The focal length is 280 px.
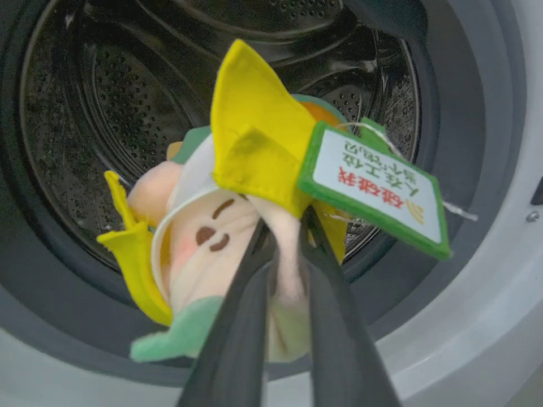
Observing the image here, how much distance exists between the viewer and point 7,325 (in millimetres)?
164

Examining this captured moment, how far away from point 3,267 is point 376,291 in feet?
0.828

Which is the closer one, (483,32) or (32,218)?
(483,32)

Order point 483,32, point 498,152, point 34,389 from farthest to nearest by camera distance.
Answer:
point 34,389
point 498,152
point 483,32

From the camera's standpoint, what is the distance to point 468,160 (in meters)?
0.149

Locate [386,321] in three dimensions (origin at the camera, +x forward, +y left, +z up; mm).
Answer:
(207, -88, -91)

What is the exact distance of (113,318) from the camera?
0.747ft

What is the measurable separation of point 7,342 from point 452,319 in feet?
1.037

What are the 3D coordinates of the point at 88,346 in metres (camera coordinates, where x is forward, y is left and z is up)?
(0.195, 0.124, -0.097)

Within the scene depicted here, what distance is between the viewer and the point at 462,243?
17.2 centimetres

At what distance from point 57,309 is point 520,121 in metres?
0.307

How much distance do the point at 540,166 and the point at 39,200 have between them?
34.7cm

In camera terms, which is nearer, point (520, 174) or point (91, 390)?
point (520, 174)

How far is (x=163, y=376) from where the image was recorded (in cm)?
21.2

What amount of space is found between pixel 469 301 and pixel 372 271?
0.267ft

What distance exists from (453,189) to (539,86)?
2.74 inches

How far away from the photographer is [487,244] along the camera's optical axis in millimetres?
179

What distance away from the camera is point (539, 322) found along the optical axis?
0.208 meters

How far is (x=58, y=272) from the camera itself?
21.2cm

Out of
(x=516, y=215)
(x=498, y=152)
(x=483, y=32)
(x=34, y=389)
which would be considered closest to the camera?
(x=483, y=32)

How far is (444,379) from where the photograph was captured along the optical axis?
0.234m

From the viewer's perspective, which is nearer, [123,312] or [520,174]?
[520,174]

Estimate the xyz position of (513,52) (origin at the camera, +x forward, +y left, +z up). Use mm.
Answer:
(109, -108, 68)
